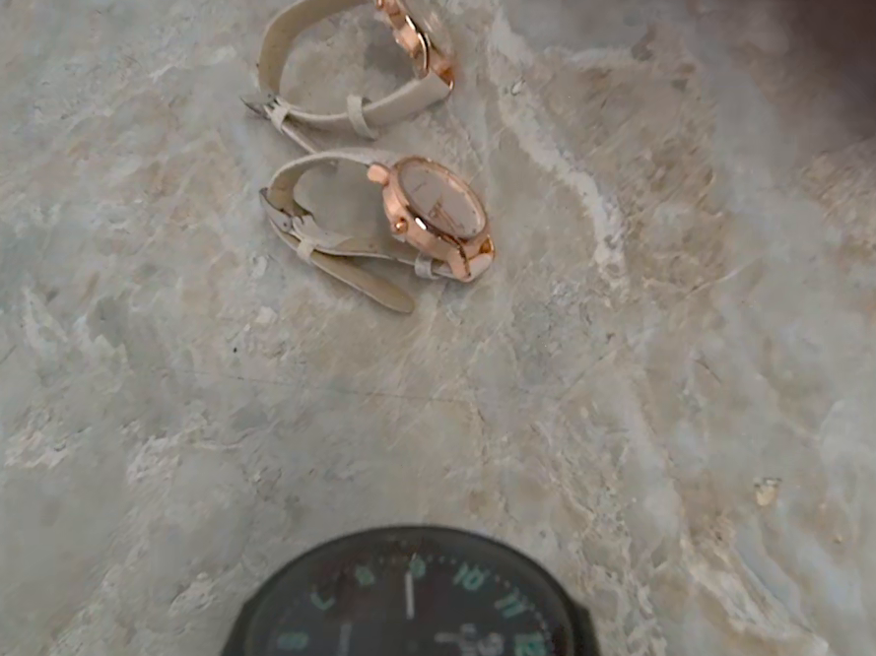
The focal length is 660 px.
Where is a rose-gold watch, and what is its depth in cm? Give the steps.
Position in the image: (436, 211)
Opposite edges: (345, 282), (417, 155)
Size in pixels = √((417 − 345)² + (282 − 155)²) = 146 px
True size ≈ 3.8 cm
Depth = focal length × true size / size in pixels = 660 × 3.8 / 146 = 17.2 cm
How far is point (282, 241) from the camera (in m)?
0.198
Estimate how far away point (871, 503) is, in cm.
13.0
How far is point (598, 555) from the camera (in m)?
0.144
